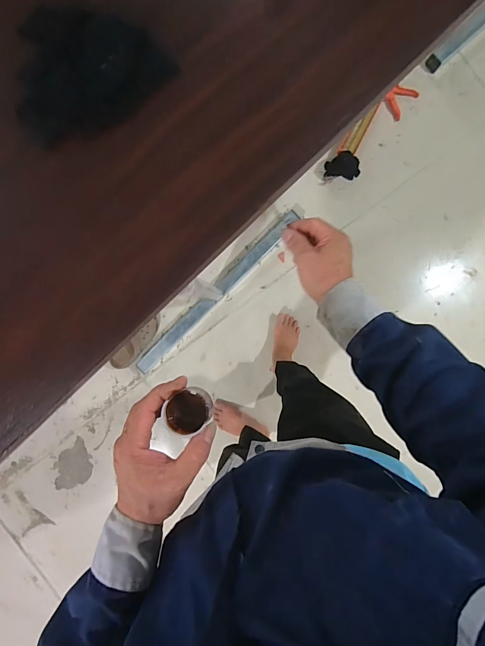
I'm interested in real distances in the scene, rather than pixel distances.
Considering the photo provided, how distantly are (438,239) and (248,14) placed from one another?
110.1 cm

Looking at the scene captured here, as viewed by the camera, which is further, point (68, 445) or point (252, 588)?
point (68, 445)

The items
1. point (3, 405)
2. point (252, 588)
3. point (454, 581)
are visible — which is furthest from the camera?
point (3, 405)

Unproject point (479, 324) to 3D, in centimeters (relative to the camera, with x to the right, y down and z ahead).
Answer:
(88.3, 0.5, 126.2)

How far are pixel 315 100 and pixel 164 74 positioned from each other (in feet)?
0.63

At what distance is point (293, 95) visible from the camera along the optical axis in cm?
42.5

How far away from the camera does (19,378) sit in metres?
0.45

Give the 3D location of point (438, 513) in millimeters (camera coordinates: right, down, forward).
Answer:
(128, 124, 221)

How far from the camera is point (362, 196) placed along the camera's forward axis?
1249 millimetres

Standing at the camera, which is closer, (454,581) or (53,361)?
(454,581)

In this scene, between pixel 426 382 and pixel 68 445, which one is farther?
pixel 68 445

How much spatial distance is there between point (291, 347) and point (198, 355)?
1.138 ft

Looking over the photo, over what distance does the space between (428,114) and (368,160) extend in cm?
25.5

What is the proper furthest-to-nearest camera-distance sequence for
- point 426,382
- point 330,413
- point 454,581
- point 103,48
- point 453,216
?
point 453,216
point 330,413
point 103,48
point 426,382
point 454,581

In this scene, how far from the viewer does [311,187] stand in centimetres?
122.9

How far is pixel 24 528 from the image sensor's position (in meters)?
1.27

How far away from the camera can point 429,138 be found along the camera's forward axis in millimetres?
1198

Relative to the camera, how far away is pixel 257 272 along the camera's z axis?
1.24 metres

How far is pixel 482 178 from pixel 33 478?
6.450 feet

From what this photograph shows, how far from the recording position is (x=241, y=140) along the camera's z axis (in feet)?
1.41

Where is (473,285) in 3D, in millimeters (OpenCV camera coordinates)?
(854, -137, 1254)

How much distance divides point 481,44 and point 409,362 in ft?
4.99

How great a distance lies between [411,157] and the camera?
120.4 cm
